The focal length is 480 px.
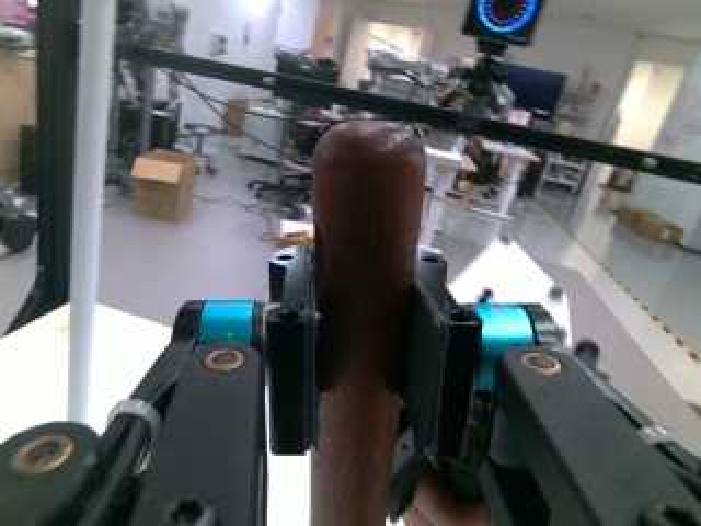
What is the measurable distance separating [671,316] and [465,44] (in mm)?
3174

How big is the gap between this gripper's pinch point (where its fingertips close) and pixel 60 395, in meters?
0.500

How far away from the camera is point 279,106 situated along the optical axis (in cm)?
398.3

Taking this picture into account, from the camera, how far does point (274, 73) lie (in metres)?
1.042

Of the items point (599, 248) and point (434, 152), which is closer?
point (434, 152)

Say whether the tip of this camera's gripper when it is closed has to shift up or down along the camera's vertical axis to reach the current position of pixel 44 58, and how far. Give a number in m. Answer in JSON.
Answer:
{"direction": "up", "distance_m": 0.509}

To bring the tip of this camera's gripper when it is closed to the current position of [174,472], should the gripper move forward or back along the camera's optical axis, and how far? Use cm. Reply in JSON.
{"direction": "back", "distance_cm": 6.4}

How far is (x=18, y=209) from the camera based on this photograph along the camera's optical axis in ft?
6.843

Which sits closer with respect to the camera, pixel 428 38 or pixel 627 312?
pixel 627 312

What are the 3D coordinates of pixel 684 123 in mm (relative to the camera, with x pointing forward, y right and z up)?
(5145, 3385, 1421)

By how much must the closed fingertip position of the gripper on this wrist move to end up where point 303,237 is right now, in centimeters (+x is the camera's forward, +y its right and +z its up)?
(268.0, -28.2, 15.7)

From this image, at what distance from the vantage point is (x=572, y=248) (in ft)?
15.171

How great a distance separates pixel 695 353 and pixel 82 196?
3435 mm

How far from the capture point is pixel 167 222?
2.894m

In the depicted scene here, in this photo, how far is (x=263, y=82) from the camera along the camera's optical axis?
1.049 metres

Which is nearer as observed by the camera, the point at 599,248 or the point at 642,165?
the point at 642,165

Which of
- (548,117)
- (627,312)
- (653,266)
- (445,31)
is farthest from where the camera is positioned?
(548,117)

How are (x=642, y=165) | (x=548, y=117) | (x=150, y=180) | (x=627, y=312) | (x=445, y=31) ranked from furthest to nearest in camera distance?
(x=548, y=117), (x=445, y=31), (x=627, y=312), (x=150, y=180), (x=642, y=165)

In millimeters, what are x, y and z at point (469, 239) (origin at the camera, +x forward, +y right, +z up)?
(4161, 1003, 198)

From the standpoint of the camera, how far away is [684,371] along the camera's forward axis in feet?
9.000

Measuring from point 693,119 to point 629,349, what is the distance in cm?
347.1

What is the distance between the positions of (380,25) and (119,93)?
290.9 centimetres

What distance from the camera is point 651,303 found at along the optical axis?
356.4 cm

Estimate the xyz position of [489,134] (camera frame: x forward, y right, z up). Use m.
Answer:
(0.995, 0.280, 0.261)

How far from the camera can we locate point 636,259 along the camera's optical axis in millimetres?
4561

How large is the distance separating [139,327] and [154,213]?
94.67 inches

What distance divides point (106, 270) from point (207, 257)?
550 mm
